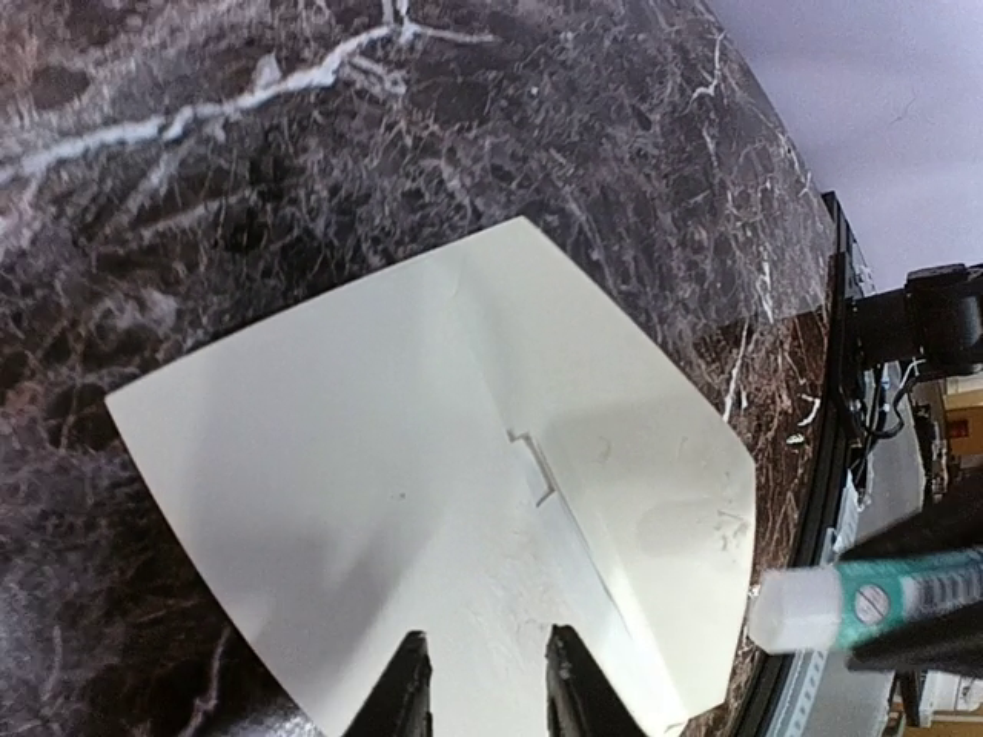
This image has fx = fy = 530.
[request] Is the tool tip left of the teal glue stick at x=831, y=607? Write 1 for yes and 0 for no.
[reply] 1
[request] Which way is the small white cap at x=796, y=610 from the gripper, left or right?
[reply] From what I can see, right.
